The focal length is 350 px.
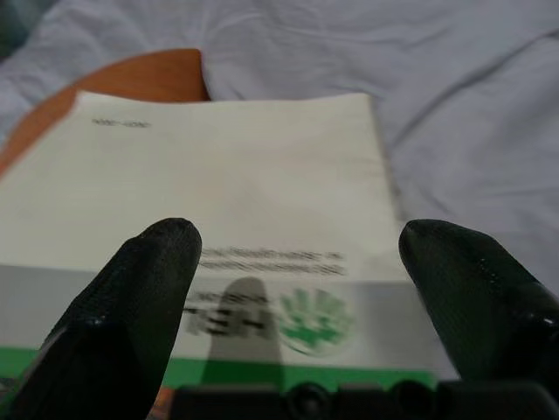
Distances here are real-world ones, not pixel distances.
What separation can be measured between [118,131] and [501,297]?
0.750 feet

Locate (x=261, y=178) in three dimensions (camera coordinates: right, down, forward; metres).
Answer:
(-0.010, -0.016, 0.199)

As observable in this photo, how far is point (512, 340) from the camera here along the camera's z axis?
6.1 centimetres

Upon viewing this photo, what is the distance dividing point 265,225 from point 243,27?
25.5 centimetres

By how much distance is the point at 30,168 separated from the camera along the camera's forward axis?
0.659 ft

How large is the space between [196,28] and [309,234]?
1.124ft

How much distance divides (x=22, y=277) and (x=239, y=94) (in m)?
0.193

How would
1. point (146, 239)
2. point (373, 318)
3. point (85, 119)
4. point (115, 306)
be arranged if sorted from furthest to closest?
point (85, 119) > point (373, 318) > point (146, 239) > point (115, 306)

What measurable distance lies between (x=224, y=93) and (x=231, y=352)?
213 mm

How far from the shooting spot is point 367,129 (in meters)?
0.199

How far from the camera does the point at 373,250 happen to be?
0.137m

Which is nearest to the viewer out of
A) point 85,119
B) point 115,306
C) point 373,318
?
point 115,306

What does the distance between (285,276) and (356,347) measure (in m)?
0.043

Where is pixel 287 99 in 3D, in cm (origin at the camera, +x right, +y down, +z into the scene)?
(0.5, -7.7, 25.2)

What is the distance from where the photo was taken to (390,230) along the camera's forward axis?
5.56 inches

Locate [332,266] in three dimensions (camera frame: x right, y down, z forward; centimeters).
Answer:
(2.1, 2.4, 14.3)

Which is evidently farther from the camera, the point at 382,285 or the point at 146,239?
the point at 382,285

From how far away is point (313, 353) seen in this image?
5.06 inches

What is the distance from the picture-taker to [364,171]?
0.172 meters

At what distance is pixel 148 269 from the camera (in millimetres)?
71

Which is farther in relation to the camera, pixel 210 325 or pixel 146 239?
pixel 210 325

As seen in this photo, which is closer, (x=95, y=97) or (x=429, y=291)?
(x=429, y=291)

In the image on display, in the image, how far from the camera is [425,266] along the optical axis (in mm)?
91
